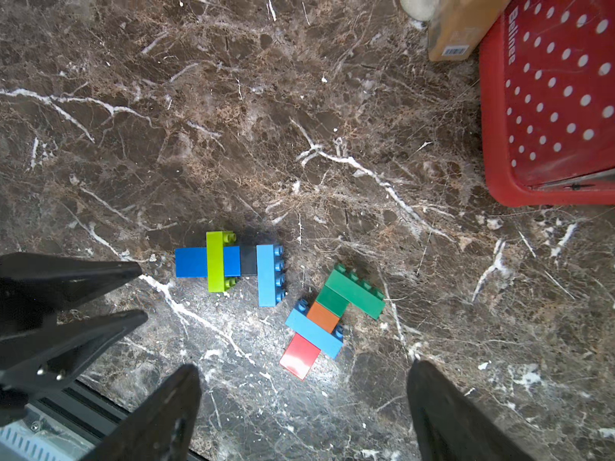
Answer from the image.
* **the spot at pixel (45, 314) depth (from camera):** 8.3 in
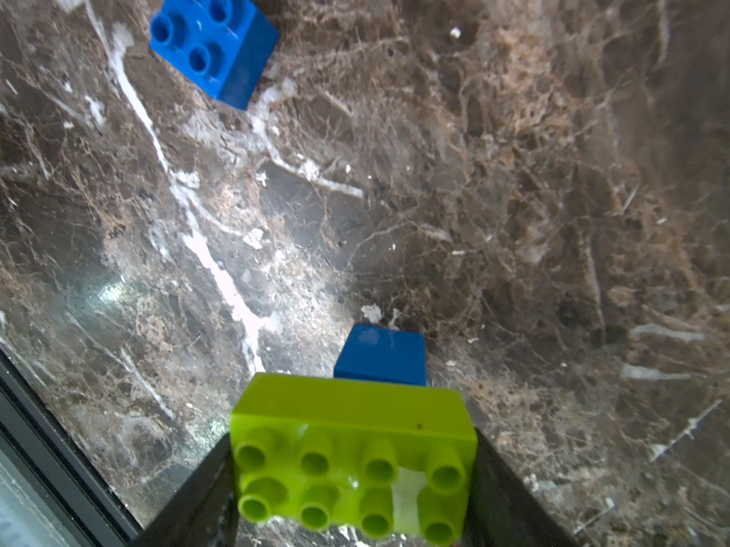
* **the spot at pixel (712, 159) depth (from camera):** 4.3 in
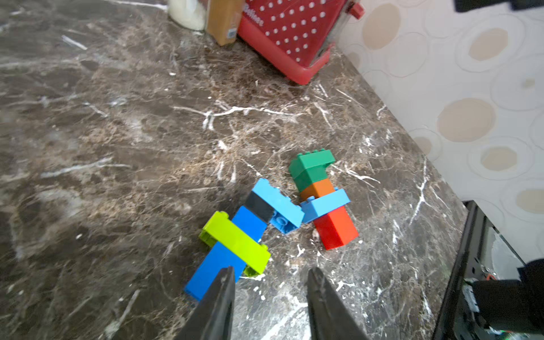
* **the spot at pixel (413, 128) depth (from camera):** 22.6 in
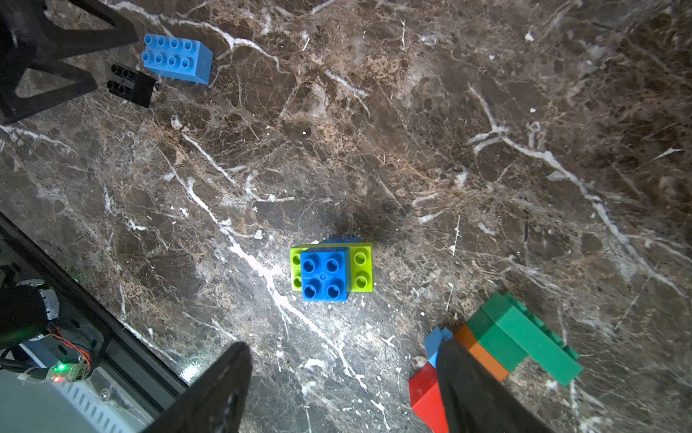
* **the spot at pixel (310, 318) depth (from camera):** 9.9 in
